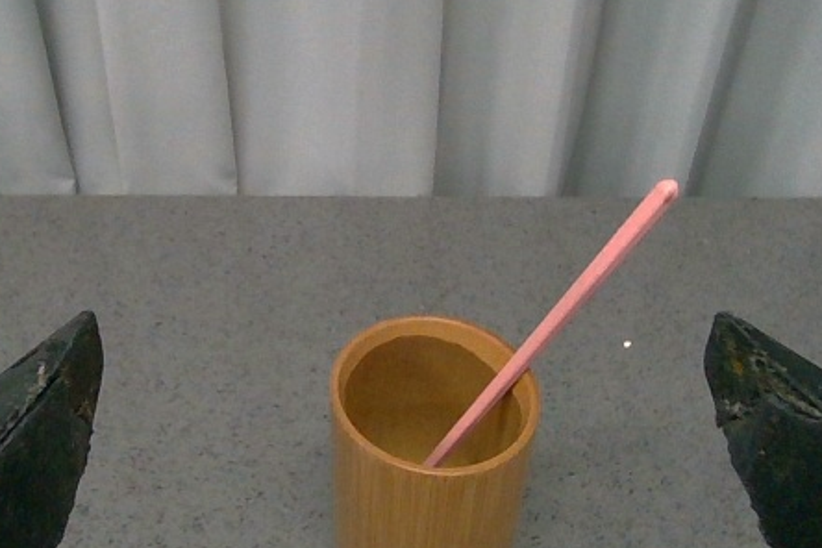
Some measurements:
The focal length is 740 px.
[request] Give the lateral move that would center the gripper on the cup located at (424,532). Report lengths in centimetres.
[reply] Right by 2.7 centimetres.
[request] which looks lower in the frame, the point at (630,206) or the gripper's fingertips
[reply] The gripper's fingertips.
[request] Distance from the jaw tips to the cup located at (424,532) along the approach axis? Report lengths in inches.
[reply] About 3.5 inches.
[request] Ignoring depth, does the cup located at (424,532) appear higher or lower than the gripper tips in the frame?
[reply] Lower.
